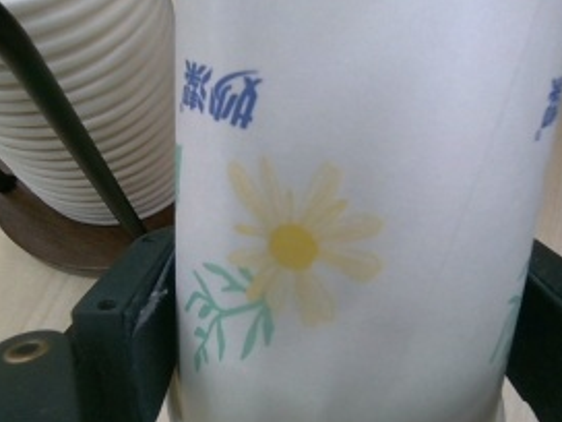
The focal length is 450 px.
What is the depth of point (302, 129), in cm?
4.6
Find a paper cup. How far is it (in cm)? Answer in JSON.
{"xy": [370, 87], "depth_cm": 4.4}
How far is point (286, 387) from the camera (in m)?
0.055
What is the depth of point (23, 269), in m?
0.178
